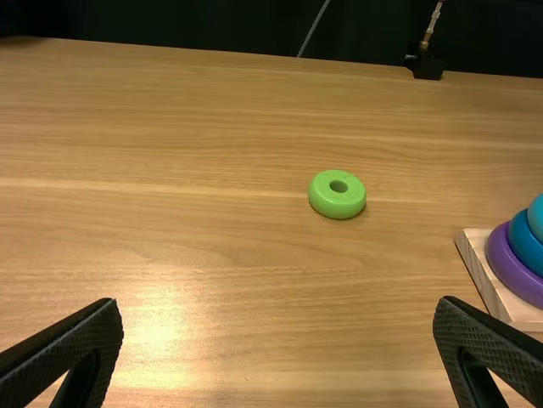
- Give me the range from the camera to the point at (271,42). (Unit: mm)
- 571 mm from the camera.
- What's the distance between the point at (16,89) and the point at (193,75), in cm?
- It's about 22.2 cm.
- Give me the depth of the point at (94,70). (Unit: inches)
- Estimated at 18.4 in.
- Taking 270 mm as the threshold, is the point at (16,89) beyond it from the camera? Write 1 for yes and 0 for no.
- 1
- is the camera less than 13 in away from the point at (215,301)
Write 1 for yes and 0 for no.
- 1
